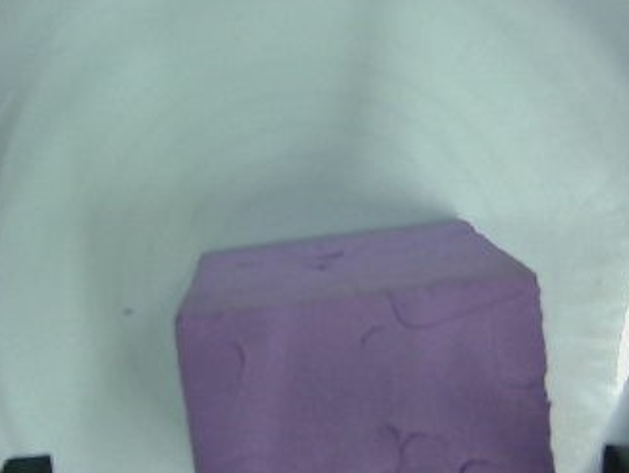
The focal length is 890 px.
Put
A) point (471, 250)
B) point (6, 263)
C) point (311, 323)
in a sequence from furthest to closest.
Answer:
point (6, 263), point (471, 250), point (311, 323)

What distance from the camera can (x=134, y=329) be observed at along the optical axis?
0.683ft

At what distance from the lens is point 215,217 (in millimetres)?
205

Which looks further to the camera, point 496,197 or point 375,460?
point 496,197

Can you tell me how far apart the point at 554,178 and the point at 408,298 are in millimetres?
75

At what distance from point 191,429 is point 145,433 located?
6.6cm

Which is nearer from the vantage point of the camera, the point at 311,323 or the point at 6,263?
the point at 311,323

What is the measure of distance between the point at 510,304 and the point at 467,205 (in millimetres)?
62

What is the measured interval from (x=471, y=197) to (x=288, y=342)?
0.250 feet

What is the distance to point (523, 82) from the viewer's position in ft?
0.669

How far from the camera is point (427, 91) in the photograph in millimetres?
204

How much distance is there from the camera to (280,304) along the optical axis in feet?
0.490

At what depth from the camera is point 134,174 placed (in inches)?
7.98

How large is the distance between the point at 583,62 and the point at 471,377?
88mm

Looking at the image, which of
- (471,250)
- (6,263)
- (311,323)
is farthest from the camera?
(6,263)

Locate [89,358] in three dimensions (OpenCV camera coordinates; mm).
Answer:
(-52, 28, 208)

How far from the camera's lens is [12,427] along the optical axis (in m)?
0.206

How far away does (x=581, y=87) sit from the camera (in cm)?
20.4

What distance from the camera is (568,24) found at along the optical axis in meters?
0.200

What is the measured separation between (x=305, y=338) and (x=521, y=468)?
1.62 inches

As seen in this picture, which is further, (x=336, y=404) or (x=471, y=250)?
(x=471, y=250)

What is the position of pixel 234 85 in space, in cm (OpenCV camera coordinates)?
(-1.8, -3.4, 20.1)

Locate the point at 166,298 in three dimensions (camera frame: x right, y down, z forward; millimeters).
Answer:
(-34, 14, 208)
